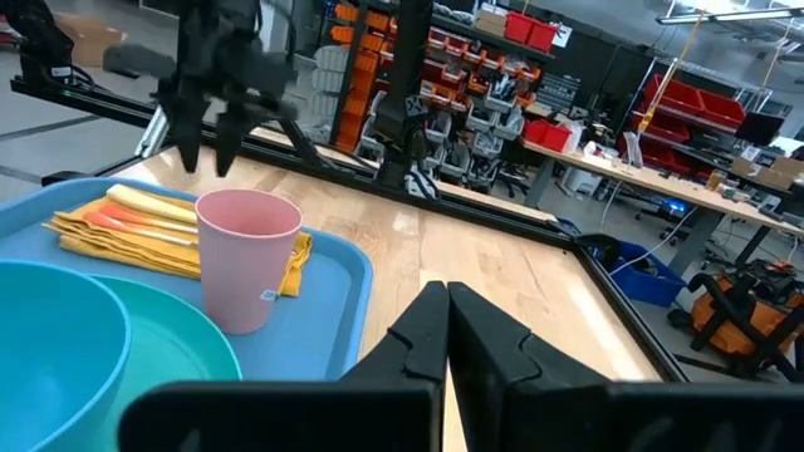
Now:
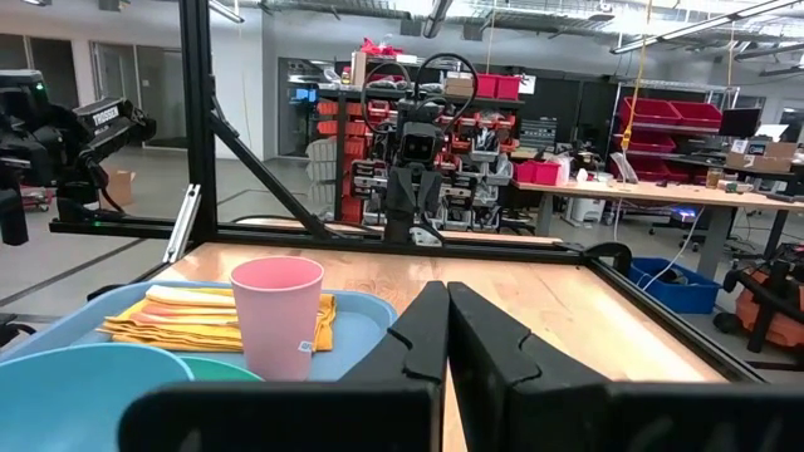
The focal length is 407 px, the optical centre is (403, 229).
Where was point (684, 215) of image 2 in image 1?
[673, 208]
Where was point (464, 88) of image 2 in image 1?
[496, 26]
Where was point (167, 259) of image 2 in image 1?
[140, 152]
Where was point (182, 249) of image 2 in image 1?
[158, 144]
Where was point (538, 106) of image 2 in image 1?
[566, 62]
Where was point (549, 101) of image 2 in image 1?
[579, 59]
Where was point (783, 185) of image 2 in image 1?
[776, 200]
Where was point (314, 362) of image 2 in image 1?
[276, 306]
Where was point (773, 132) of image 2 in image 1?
[787, 146]
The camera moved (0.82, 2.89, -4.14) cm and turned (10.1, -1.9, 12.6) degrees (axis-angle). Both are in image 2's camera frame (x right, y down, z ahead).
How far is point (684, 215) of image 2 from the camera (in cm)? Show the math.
Match in image 1: (673, 208)
Lens distortion: small
Corrected for the turn = (673, 208) rotated by (-10.1, 1.9, -12.6) degrees = (688, 219)
Parallax in x = 688 − 684 = 4 px, too small to triangulate
Estimated depth ≈ 371.5 cm
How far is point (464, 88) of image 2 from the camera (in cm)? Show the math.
Match in image 1: (496, 26)
Lens distortion: small
Corrected for the turn = (496, 26) rotated by (-10.1, 1.9, -12.6) degrees = (467, 92)
Parallax in y = 92 − 88 = 4 px, too small to triangulate
Estimated depth ≈ 218.6 cm
